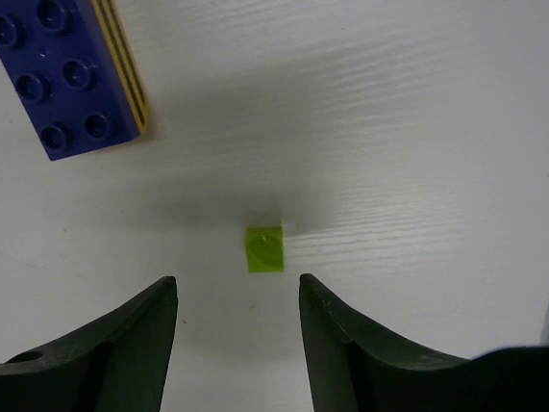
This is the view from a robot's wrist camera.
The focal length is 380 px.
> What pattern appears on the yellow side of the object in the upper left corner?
Dark parallel stripes
> Before the grasp: does the lime brick at <264, 249> fit within a 0.04 m grip aperture?
Yes
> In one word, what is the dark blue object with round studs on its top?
Brick
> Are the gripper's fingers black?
Yes, the gripper's fingers are black.
